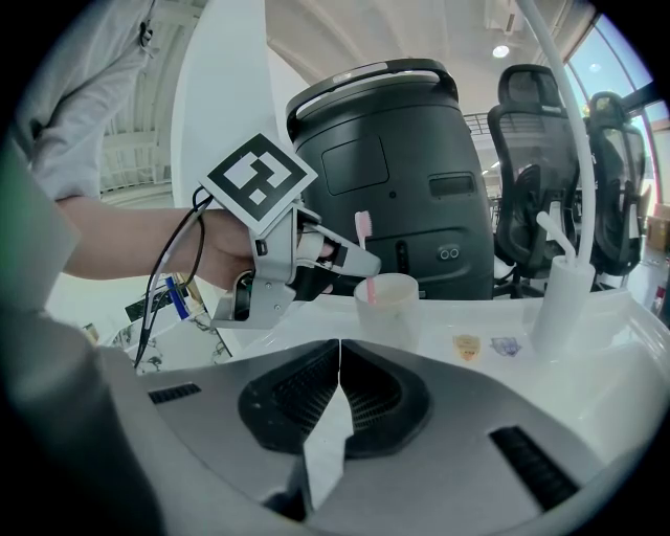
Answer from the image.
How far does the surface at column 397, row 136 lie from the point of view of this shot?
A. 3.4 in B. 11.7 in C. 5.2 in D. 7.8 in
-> B.
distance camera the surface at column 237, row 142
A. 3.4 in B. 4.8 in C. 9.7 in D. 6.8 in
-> A.
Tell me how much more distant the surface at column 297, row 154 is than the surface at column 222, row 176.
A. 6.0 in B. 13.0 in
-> B.
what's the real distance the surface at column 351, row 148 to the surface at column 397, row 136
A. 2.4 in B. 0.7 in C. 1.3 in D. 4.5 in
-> D.
